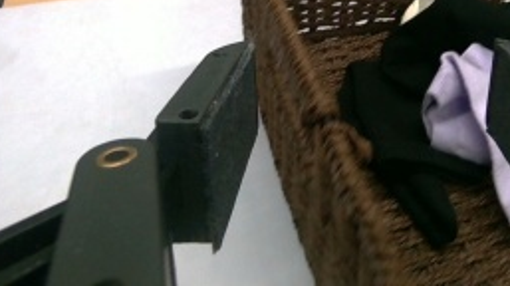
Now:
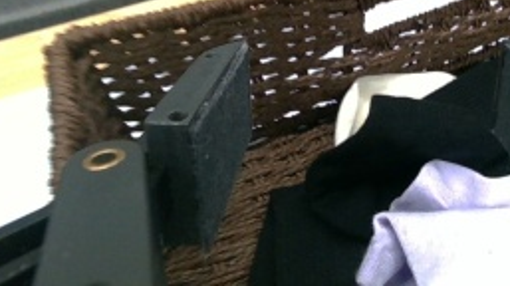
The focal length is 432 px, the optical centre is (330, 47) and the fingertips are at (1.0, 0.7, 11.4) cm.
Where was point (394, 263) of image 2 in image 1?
[452, 89]
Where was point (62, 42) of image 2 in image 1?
out of view
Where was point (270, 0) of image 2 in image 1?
out of view
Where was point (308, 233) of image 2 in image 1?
[380, 89]
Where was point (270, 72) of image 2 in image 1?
out of view
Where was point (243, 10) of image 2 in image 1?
out of view
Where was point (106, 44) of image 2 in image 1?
out of view
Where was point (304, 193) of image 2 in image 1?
[377, 63]
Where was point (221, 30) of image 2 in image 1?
out of view
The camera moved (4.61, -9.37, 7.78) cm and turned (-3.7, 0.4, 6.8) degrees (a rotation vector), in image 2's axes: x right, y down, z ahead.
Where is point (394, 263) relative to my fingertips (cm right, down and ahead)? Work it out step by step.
Same point in image 1: (452, 89)
Lens distortion: small
Without the rotation = (452, 89) rotated by (3.7, -0.4, -6.8) degrees = (451, 47)
Parallax in y = 47 - 263 = -216 px
Pixels from centre = 47 - 47 = 0 px
Depth = (focal length * move down - pixels from centre * move ahead) / parallax = (432 * (-9.37) - 0 * 7.78) / (-216) = (-4047.84 - 0) / (-216) = -4047.84 / (-216) = 18.7 cm
Right of the camera = (x - centre x) * depth / focal length = (394 - 330) * 18.7 / 432 = 2.8 cm
Down from the camera = (y - centre y) * depth / focal length = (263 - 47) * 18.7 / 432 = 9.3 cm
Offset = (right, down, depth) - fingertips = (2.8, 9.3, 18.7) - (1.0, 0.7, 11.4) = (1.8, 8.6, 7.3) cm
Between the fingers? no
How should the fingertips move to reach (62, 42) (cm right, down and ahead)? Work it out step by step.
Same point in image 1: out of view, so can't triangulate
Depth by eye ~ 18.2 cm
Right of the camera = (x - centre x) * depth / focal length = (62 - 330) * 18.2 / 432 = -11.3 cm
Down from the camera = (y - centre y) * depth / focal length = (42 - 47) * 18.2 / 432 = -0.2 cm
Offset = (right, down, depth) - fingertips = (-11.3, -0.2, 18.2) - (1.0, 0.7, 11.4) = (-12.3, -0.9, 6.8) cm
Between the fingers? no
